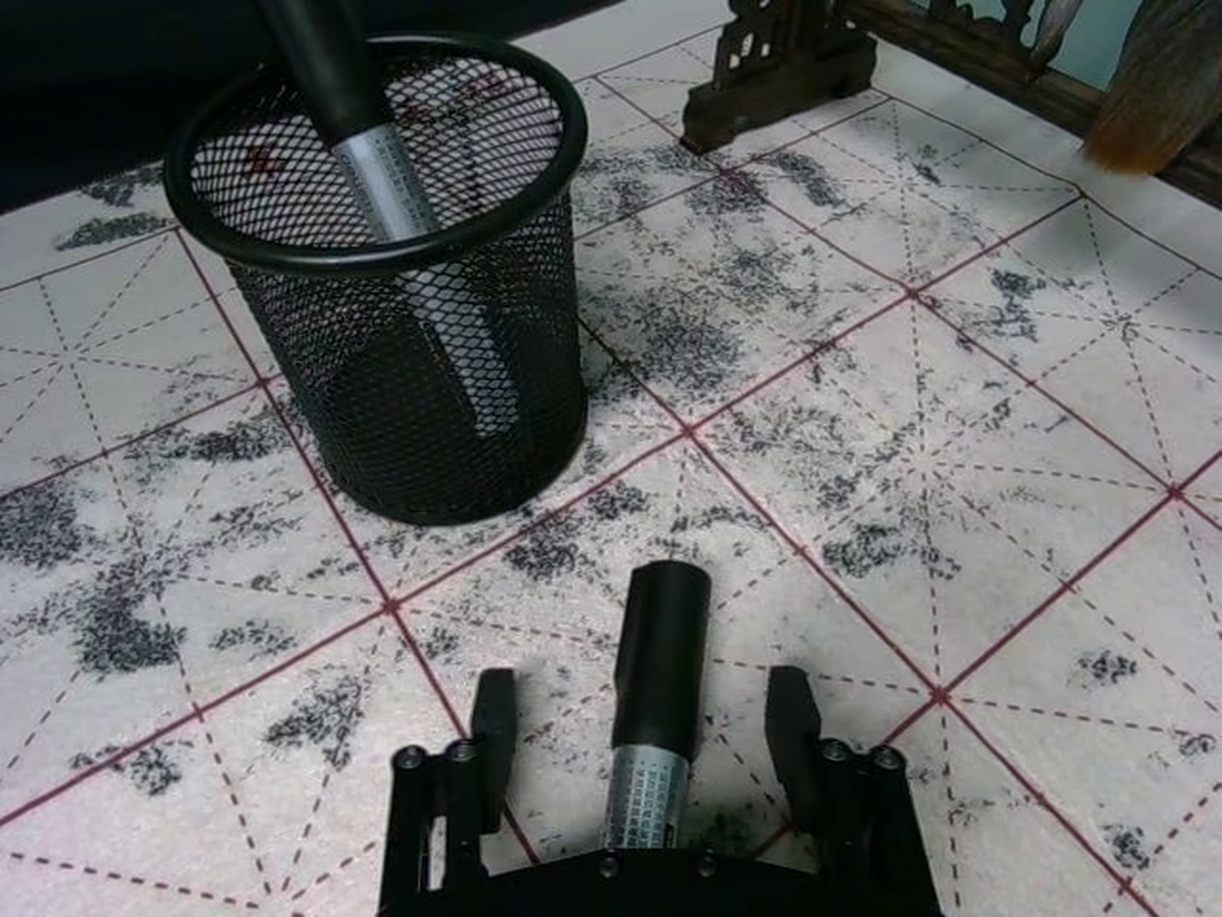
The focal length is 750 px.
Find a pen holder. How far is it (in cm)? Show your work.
Position in the image: (413, 339)
Endpoints: (276, 353), (569, 181)
Size in pixels = sqrt((569 - 276)^2 + (353 - 181)^2) = 340 px
Actual size: about 7.8 cm
Depth = focal length * actual size / size in pixels = 750 * 7.8 / 340 = 17.2 cm
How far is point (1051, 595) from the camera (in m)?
0.199
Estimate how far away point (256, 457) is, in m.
0.228
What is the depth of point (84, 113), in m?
0.332
